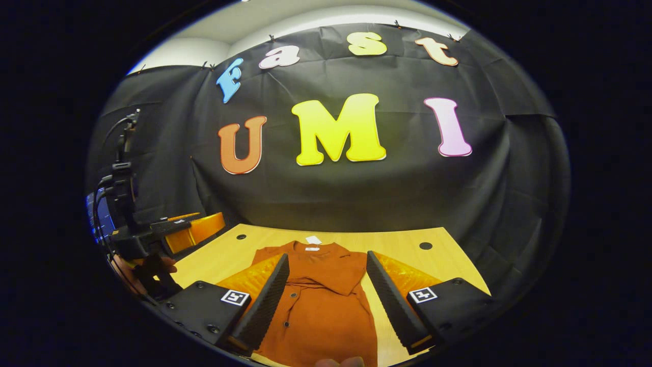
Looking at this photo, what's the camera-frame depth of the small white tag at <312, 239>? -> 64.1 cm.
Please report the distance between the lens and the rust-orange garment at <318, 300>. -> 31.0 cm.
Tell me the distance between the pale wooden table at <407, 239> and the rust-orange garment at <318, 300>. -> 41.7 cm.
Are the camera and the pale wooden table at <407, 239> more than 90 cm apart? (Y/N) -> N.
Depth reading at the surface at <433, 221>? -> 58.9 cm.
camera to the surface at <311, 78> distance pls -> 59.0 cm.
